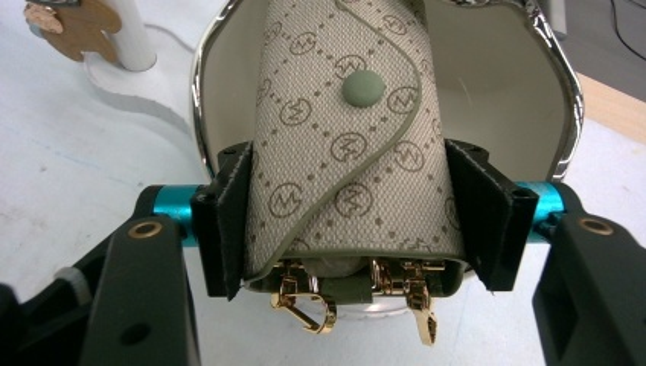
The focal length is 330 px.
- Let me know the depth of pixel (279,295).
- roughly 8.7 cm
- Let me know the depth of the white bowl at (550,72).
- roughly 11.0 cm
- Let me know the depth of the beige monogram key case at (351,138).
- roughly 8.9 cm
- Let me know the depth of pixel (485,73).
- roughly 12.8 cm
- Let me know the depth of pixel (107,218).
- roughly 16.6 cm
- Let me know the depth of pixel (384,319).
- roughly 16.6 cm
